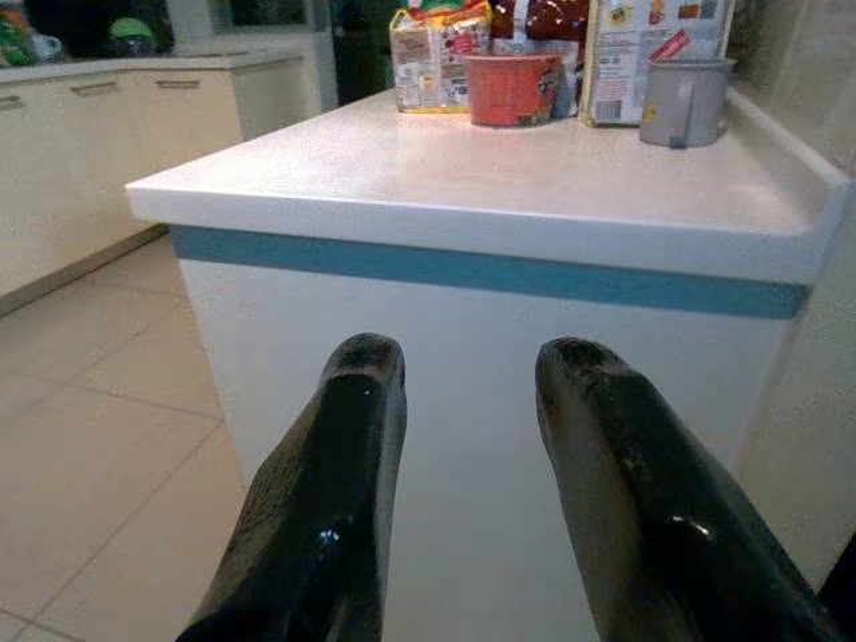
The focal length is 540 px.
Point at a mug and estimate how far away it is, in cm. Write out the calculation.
Location: (685, 99)
Edge pixels: (646, 94), (722, 106)
Size in pixels = sqrt((722 - 646)**2 + (106 - 94)**2) = 77 px
Real size ~ 7.6 cm
Distance from the camera = focal length * real size / size in pixels = 540 * 7.6 / 77 = 53.3 cm
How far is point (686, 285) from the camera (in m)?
0.398
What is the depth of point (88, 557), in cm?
104.9
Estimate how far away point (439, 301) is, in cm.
47.3
